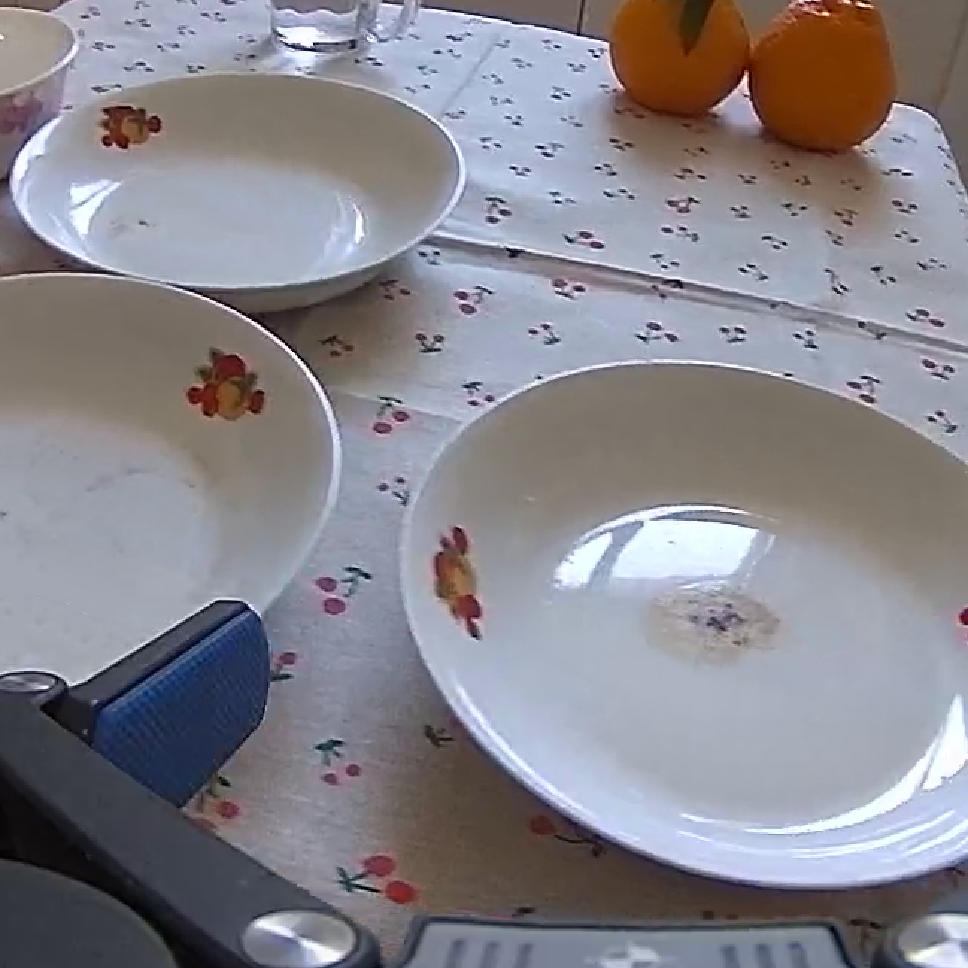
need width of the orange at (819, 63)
8.0 centimetres
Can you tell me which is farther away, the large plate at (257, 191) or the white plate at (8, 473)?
The large plate
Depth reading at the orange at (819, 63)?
56.8 centimetres
